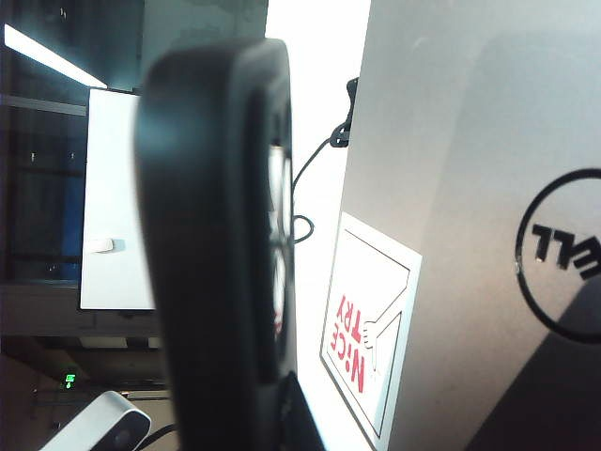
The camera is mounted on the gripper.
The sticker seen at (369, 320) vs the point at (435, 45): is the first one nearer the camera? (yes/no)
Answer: No.
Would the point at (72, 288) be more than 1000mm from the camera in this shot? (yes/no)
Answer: Yes.
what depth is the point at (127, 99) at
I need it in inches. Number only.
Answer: 92.4
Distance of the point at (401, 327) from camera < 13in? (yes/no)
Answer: Yes.
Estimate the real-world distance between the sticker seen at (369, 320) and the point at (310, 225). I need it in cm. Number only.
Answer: 18.8
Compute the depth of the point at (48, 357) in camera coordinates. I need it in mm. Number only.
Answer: 4566
